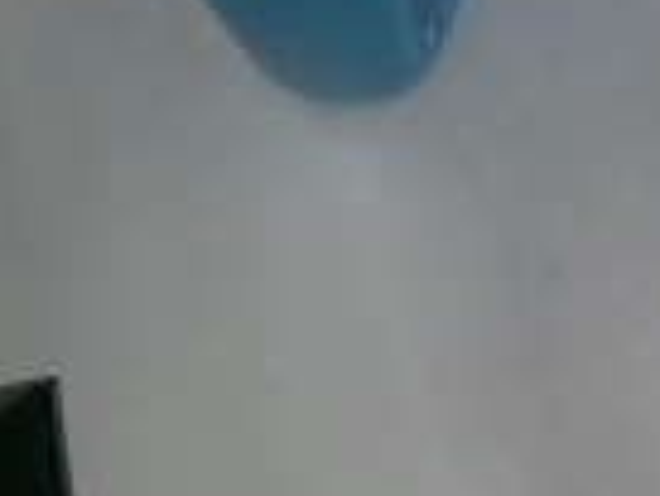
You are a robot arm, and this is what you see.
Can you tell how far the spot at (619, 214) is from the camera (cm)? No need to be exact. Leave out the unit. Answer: 24
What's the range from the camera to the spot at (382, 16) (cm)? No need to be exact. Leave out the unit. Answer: 19
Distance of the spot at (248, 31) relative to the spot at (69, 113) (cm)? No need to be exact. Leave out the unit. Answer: 9
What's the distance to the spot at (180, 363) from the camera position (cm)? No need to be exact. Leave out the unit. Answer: 25
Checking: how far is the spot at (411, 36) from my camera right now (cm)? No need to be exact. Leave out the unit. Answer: 21
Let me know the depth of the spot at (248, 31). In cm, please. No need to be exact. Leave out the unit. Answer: 19
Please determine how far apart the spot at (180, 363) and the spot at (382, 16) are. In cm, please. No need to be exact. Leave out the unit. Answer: 10
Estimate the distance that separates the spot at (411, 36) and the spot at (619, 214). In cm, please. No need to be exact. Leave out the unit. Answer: 7
